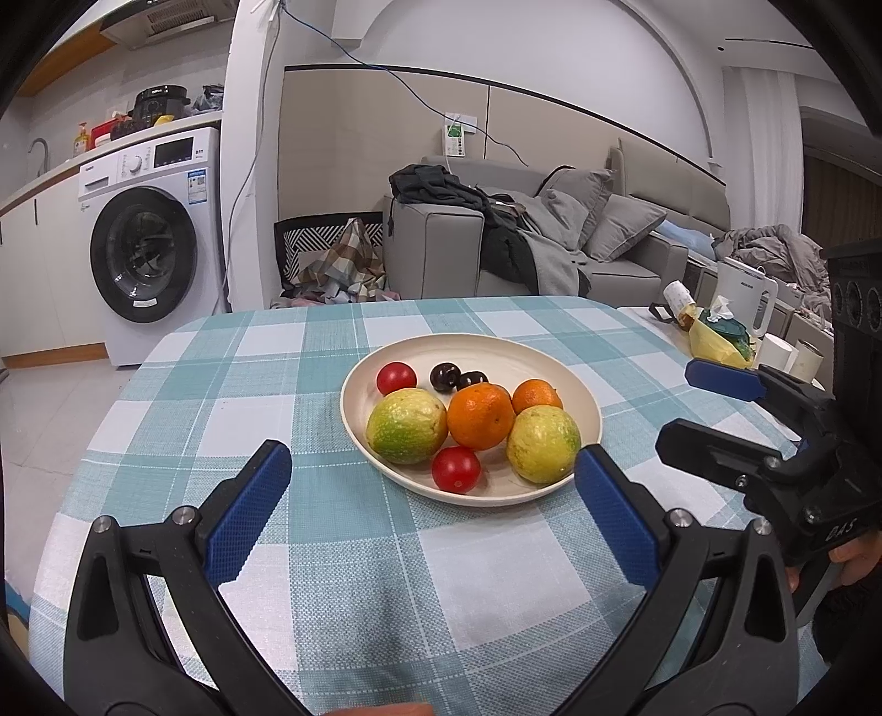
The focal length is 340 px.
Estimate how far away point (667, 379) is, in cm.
32.5
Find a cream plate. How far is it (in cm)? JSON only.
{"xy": [510, 364], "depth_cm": 31.7}
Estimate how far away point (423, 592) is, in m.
0.136
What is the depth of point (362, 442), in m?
0.210
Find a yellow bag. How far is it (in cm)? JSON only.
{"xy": [705, 344], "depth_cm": 50.7}
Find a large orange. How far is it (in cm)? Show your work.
Pixel: (479, 411)
Edges: (448, 427), (511, 406)
Span in the image = √((511 − 448)² + (427 − 406)²) = 66 px
Real span ≈ 3.9 cm
Distance from the camera = focal length × real span ÷ span in the image = 340 × 3.9 ÷ 66 = 20.1 cm
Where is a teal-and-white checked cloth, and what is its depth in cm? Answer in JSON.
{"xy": [372, 592], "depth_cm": 13.4}
